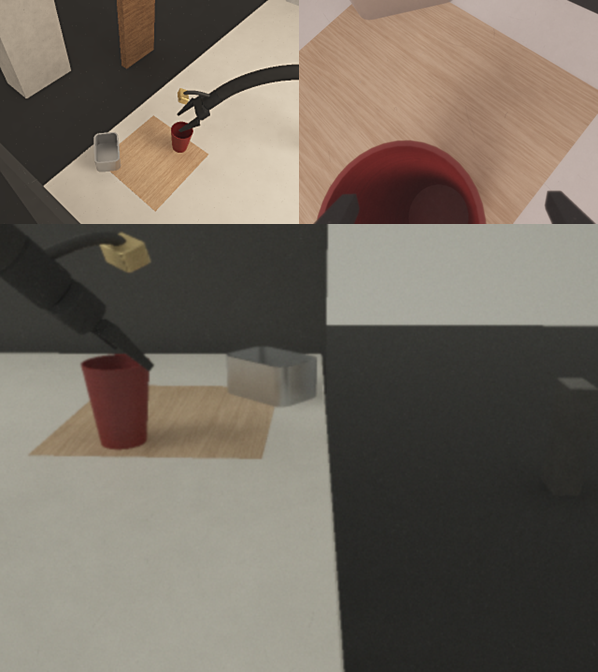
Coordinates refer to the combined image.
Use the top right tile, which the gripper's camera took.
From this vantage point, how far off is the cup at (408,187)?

0.188 metres

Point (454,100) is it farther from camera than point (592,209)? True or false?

true

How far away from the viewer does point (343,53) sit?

0.286 metres

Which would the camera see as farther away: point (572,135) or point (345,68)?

point (345,68)

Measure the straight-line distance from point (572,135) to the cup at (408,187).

0.148 metres

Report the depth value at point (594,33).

0.247 metres

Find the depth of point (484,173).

0.214 metres

